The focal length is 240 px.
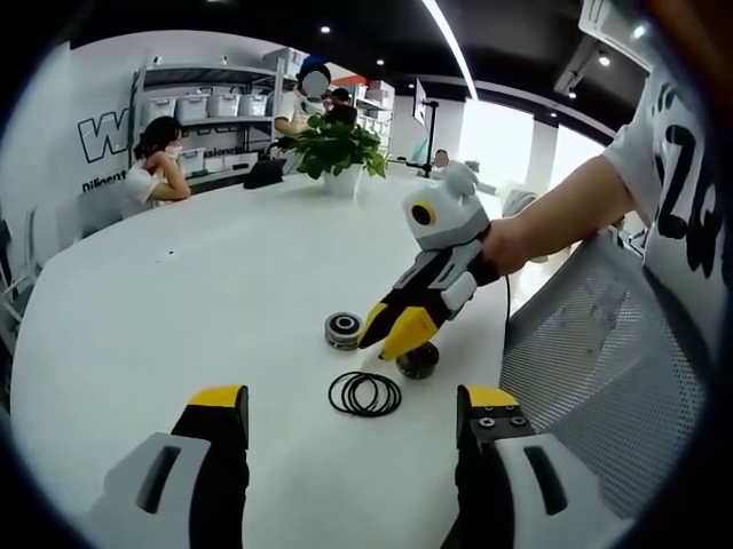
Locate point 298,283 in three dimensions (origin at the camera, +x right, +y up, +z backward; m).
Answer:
(-0.096, -0.006, -0.348)

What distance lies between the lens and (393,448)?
0.158 metres

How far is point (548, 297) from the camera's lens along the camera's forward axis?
0.867ft

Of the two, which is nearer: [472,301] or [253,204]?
[472,301]

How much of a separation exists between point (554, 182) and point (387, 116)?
370.2 cm

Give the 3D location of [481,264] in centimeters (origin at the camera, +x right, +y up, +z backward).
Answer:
(11.4, 1.4, -21.4)

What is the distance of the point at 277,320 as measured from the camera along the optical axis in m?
0.274

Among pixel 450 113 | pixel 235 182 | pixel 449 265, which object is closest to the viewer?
pixel 449 265

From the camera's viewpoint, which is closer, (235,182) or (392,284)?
(392,284)

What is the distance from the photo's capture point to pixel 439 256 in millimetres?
240

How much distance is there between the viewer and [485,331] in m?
0.290

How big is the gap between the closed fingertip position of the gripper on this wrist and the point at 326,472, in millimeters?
92

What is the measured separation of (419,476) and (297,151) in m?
0.922

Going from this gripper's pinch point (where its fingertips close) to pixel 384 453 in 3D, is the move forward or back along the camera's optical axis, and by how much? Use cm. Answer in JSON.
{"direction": "forward", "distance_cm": 3.9}

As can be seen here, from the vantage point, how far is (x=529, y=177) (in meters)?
3.834

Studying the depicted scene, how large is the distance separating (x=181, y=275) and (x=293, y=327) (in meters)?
0.249

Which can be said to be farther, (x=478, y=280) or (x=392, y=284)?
(x=392, y=284)

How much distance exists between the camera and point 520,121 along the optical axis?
344.6 cm

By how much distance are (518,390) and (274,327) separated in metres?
0.292

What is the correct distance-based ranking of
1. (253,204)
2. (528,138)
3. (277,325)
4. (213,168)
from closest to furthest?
(277,325) → (253,204) → (213,168) → (528,138)

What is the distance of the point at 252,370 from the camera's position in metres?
0.209

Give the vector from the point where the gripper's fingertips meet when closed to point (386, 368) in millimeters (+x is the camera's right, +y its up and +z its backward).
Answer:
(20, -31, -116)

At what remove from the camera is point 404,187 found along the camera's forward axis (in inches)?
47.15

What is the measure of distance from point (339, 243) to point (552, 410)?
0.453 metres

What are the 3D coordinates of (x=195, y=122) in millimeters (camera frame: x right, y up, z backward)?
(-1397, 1300, -1333)

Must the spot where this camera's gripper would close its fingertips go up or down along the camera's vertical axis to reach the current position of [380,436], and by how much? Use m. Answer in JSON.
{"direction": "down", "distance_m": 0.070}

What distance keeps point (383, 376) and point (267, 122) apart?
9.641 ft
